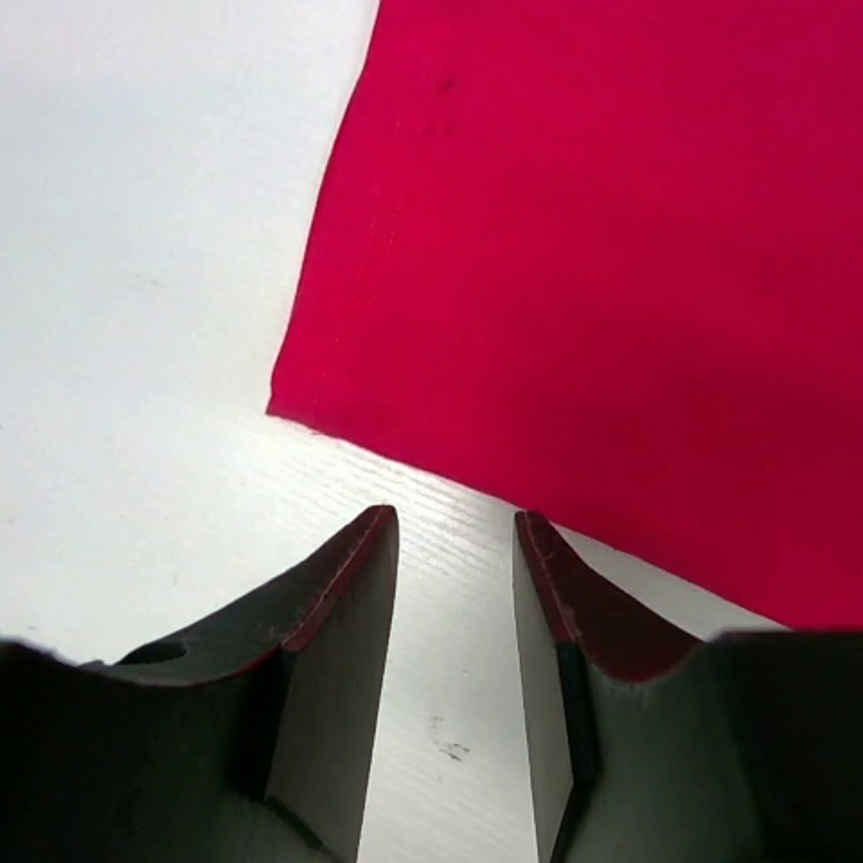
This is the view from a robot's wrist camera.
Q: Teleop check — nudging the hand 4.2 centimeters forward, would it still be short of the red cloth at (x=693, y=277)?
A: Yes.
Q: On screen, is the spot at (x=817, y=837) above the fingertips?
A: No.
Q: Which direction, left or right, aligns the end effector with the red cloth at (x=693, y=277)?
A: Right.
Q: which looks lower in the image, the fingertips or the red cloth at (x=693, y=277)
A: The fingertips.
